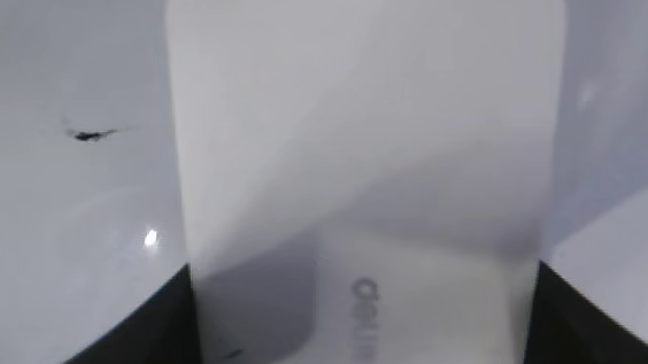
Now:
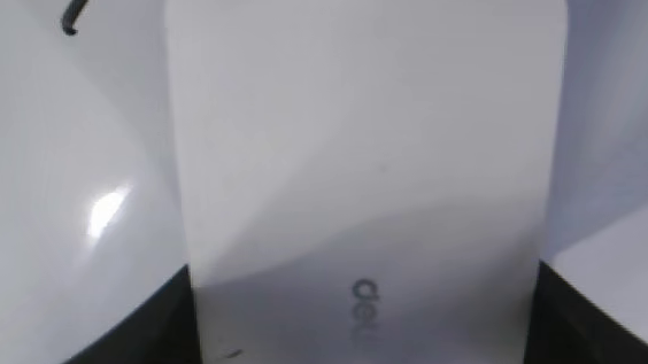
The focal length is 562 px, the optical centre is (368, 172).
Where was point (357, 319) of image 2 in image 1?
moved
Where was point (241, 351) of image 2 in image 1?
moved
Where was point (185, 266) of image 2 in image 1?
on the gripper
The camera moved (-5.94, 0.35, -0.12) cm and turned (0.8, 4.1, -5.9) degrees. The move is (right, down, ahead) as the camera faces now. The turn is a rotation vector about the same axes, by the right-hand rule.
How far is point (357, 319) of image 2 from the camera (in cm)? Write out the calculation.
Match in image 1: it moved, so can't triangulate
Depth by eye: about 10.0 cm
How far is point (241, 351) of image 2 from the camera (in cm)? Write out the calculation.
Match in image 1: it moved, so can't triangulate
Depth by eye: about 10.2 cm
